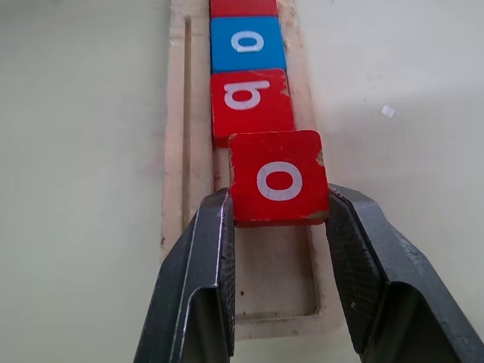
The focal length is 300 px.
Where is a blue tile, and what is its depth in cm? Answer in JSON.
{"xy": [254, 54], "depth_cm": 12.9}
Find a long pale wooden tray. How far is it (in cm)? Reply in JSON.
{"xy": [286, 294], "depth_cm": 9.9}
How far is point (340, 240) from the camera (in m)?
0.078
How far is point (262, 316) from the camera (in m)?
0.096
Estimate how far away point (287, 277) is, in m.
0.102
